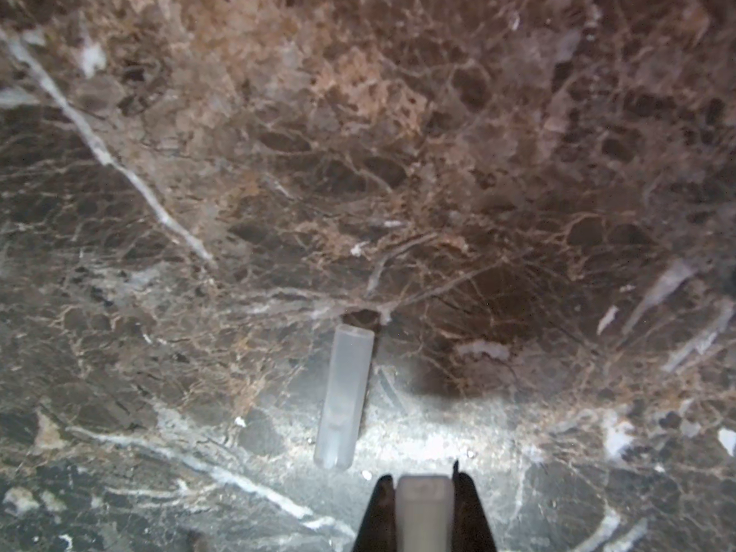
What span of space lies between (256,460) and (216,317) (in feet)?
0.16

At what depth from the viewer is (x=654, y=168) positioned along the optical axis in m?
0.09

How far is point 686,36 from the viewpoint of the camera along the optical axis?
7.9cm

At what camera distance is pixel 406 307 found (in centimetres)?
11.1

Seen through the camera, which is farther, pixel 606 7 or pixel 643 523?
pixel 643 523

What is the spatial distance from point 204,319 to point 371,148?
7.5cm

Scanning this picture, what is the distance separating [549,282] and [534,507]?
70 mm

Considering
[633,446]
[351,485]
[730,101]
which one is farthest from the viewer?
[351,485]

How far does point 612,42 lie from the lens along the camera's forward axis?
84mm

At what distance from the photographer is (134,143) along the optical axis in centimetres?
12.2

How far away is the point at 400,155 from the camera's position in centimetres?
10.2

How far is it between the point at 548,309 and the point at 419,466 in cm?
6.4

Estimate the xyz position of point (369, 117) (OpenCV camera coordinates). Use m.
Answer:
(0.001, -0.040, 0.102)

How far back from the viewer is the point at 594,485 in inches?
4.24

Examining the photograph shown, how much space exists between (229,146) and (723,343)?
0.486 ft

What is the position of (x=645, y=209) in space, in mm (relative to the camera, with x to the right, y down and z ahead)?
(73, -16, 89)

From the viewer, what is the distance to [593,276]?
96 millimetres

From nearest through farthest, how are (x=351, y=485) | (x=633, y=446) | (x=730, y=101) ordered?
(x=730, y=101), (x=633, y=446), (x=351, y=485)

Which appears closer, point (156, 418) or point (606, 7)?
point (606, 7)

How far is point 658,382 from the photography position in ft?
0.32

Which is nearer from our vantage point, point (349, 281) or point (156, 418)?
point (349, 281)

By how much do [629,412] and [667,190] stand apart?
0.06 metres

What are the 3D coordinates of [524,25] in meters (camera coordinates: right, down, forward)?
(0.039, -0.058, 0.088)
